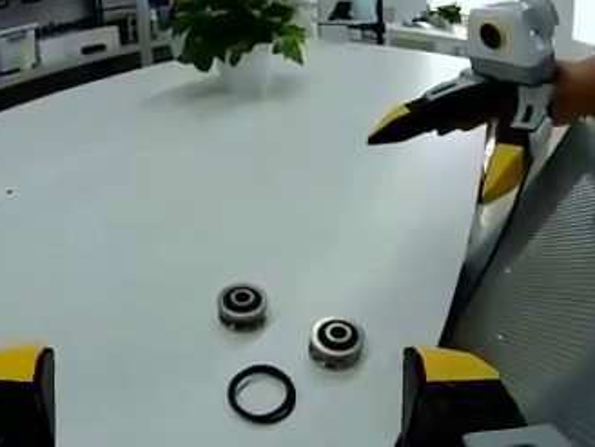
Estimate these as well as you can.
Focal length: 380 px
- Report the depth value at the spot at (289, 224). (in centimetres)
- 43.9 centimetres
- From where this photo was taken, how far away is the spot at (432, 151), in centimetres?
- 62.9 centimetres
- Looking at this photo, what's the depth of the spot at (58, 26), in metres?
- 2.149 metres
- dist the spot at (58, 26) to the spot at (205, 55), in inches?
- 87.8 inches
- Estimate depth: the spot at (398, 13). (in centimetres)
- 477.6 centimetres
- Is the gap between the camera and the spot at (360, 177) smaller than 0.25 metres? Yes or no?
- No
